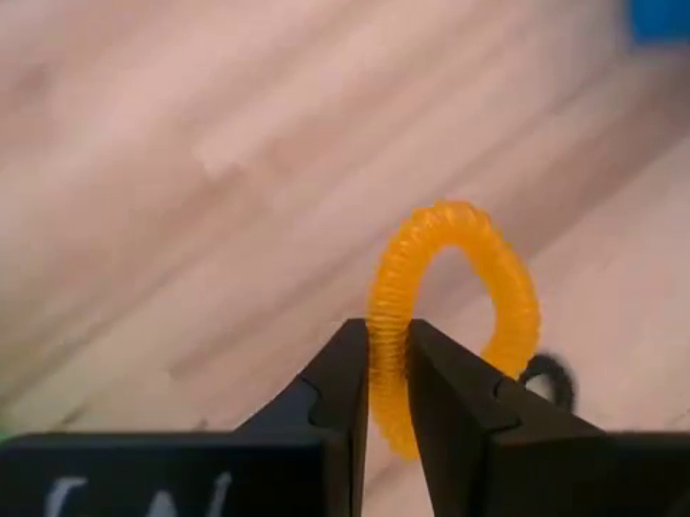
Estimate how far from the lens the orange spring keychain at pixel <453, 312> is. 8.5 in
The surface at <452, 30> — depth? 9.0 in
I'd like the distance from the camera to the surface at <615, 82>. 9.1 in
